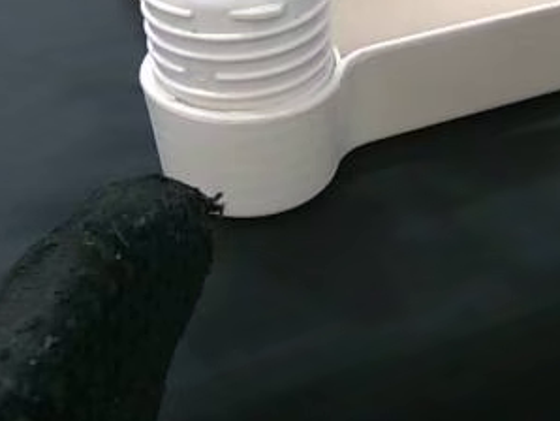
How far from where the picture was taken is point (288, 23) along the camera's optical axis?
181mm

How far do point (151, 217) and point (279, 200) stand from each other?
0.401 feet

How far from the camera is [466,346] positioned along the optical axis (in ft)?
0.610

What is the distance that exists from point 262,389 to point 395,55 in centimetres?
9.6

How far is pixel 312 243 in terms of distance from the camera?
20.9 cm

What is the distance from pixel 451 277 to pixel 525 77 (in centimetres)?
7.8

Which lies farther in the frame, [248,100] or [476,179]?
[476,179]

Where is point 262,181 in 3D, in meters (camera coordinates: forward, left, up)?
(0.201, 0.004, 0.008)

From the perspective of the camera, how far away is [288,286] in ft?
0.653

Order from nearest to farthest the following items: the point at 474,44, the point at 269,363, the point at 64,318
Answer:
the point at 64,318, the point at 269,363, the point at 474,44

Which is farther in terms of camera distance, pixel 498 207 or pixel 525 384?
pixel 498 207

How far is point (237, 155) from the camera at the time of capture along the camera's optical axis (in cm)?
19.5

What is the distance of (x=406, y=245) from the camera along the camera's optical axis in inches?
8.20

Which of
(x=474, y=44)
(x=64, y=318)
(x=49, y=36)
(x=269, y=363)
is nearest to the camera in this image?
(x=64, y=318)

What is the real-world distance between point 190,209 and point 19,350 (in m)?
0.034

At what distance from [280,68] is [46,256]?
0.117m

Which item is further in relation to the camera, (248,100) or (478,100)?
(478,100)

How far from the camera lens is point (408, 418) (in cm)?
18.1

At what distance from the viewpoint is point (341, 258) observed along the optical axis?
0.674 ft

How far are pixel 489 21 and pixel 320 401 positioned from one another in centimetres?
11.6

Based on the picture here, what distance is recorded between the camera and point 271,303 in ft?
0.642

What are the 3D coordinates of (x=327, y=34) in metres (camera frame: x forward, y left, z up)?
(0.196, -0.013, 0.046)

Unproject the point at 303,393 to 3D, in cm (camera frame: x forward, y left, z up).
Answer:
(18.1, -0.6, -4.2)
